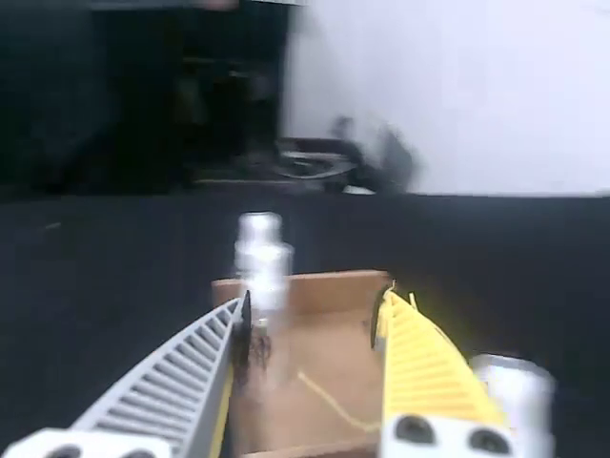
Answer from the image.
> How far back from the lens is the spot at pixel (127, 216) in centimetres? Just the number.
50.7
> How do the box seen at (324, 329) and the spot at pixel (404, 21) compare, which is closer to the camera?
box seen at (324, 329)
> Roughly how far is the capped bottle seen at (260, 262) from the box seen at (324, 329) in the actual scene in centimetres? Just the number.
15.1
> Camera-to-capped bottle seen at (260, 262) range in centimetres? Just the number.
31.0
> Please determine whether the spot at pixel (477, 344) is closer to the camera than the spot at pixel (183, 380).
no
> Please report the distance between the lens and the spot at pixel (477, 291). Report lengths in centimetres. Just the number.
49.2
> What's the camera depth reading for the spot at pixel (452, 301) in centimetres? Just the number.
47.5
